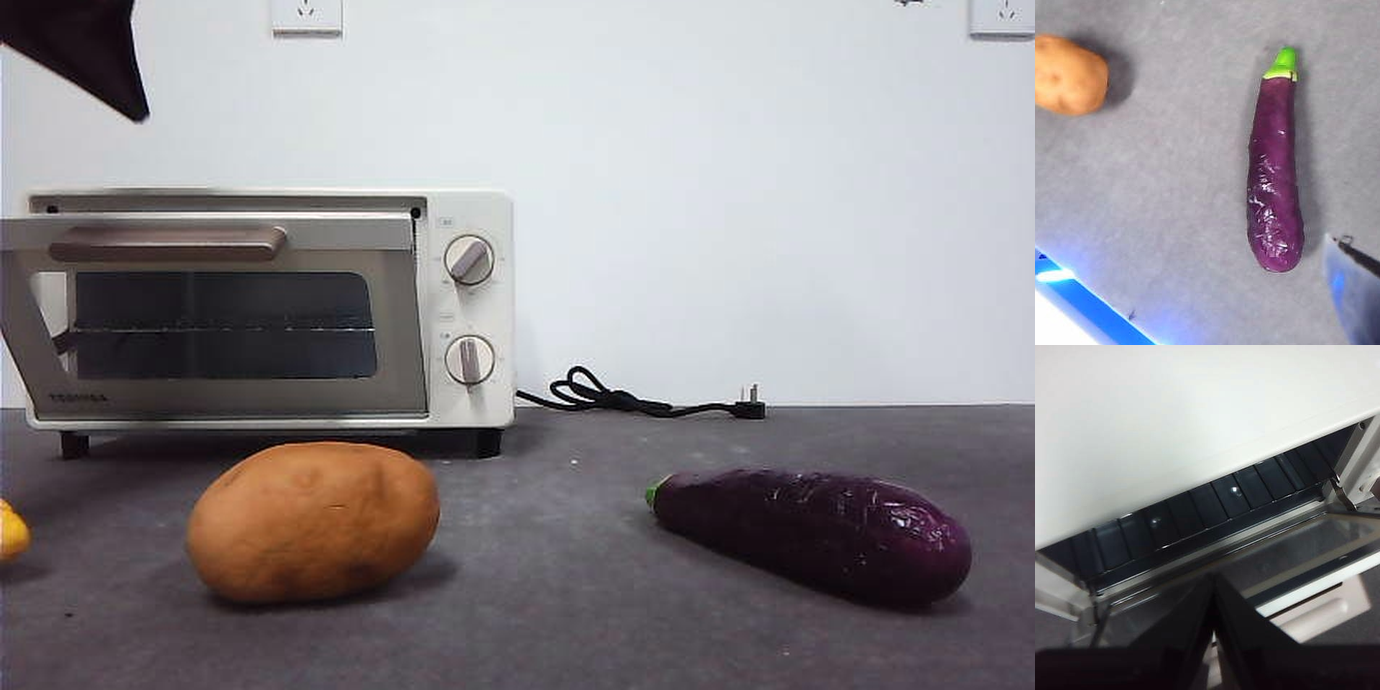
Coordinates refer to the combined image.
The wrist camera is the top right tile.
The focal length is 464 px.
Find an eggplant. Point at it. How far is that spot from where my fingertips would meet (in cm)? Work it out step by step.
Where the fingertips would meet: pixel (1170, 249), depth ≈ 13.4 cm
Eggplant: pixel (1275, 166), depth ≈ 34.2 cm
Ahead = object depth - fingertip depth = 34.2 - 13.4 = 20.8 cm
Right of the fingertips ≈ 7.7 cm
Down from the fingertips ≈ -2.1 cm
Distance = √(ahead² + right² + down²) = √(20.8² + 7.7² + (-2.1)²) = 22.3 cm
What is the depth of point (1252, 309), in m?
0.09
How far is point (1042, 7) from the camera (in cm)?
43.9
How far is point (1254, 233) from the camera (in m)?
0.34
